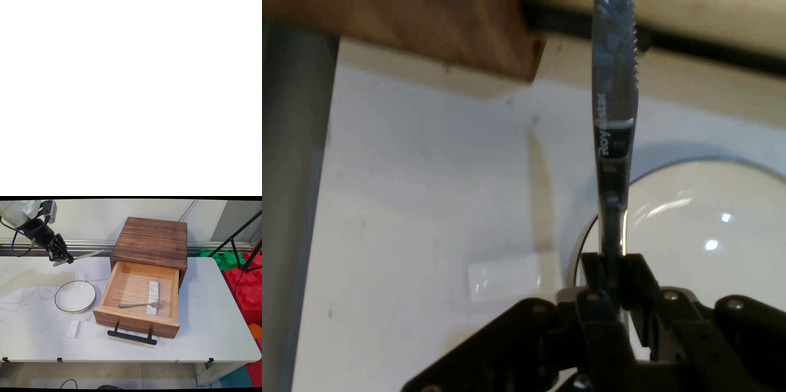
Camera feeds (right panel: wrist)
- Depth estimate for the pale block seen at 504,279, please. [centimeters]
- 38.3 cm.
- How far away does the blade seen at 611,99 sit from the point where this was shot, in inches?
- 6.1 in.
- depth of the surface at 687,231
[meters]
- 0.375 m.
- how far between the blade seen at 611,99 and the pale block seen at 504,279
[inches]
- 9.9 in.
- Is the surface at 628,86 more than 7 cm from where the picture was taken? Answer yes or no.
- Yes.
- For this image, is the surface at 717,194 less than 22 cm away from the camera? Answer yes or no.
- No.
